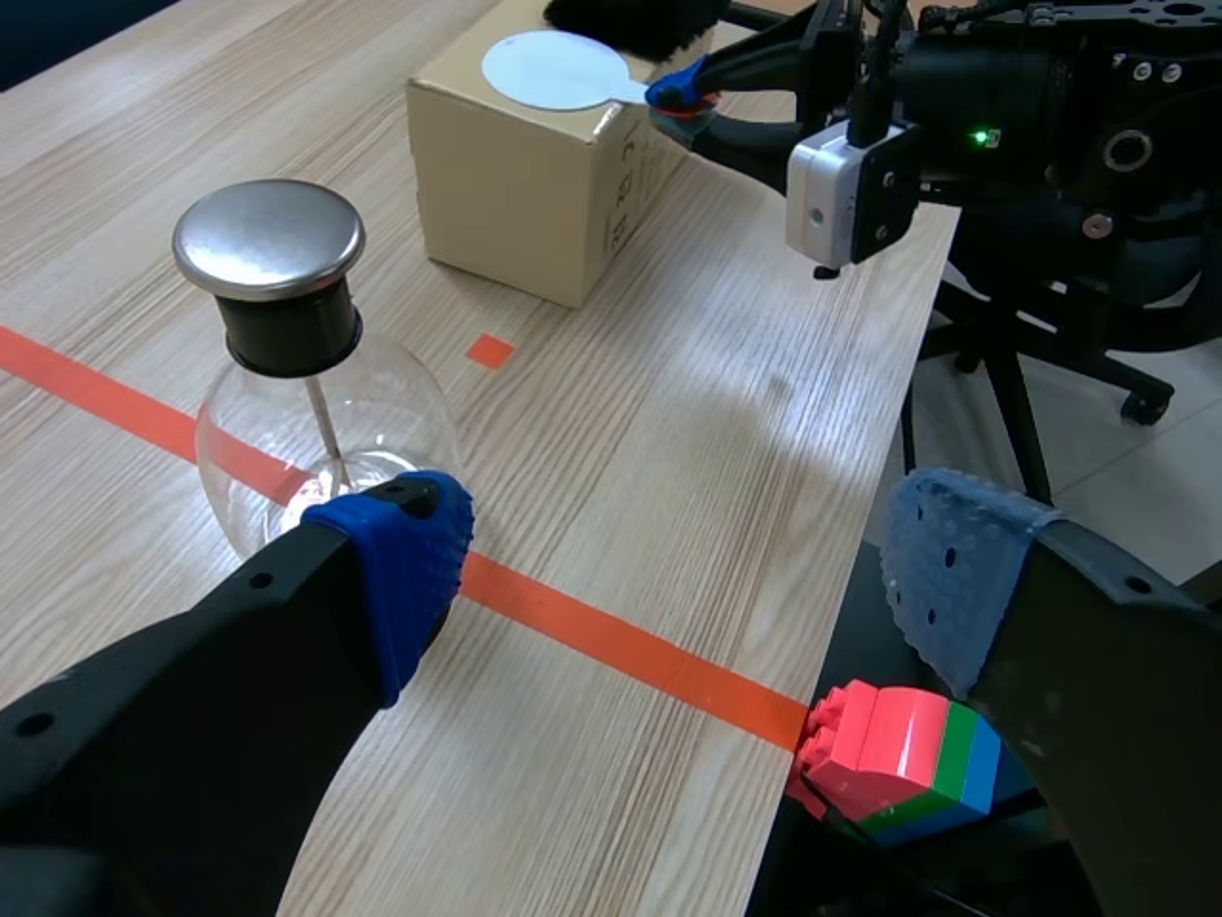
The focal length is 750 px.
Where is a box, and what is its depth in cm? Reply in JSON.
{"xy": [531, 195], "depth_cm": 36.6}
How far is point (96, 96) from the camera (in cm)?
48.5
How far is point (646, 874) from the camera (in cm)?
26.1
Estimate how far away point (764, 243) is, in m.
0.461
